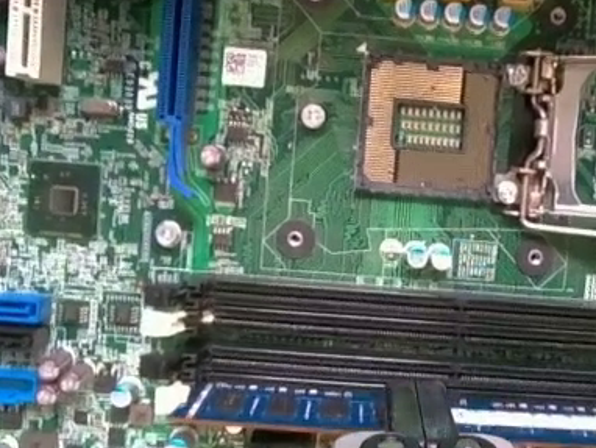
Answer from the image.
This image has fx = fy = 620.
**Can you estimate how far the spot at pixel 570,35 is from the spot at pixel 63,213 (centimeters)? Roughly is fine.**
16 centimeters

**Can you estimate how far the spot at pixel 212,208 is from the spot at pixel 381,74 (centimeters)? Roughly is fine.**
7 centimeters

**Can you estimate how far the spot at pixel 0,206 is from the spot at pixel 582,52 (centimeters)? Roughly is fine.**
18 centimeters

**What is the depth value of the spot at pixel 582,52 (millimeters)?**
179 millimeters

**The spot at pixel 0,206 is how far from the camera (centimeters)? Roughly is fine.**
20 centimeters

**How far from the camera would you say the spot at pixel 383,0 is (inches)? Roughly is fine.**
7 inches

